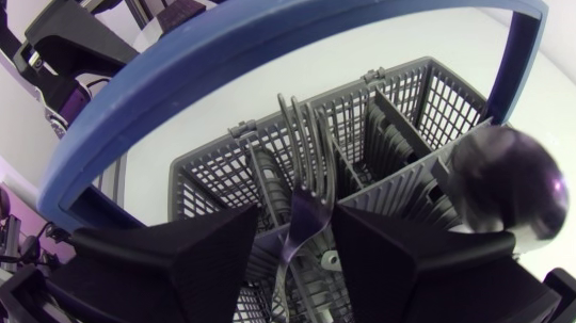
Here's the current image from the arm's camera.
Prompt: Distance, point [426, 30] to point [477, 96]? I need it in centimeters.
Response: 33.3

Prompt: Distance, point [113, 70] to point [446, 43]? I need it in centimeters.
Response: 48.6

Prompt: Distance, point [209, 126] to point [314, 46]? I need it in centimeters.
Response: 23.4

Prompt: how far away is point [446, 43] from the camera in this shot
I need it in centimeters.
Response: 33.9

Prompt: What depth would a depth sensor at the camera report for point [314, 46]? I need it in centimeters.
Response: 40.4

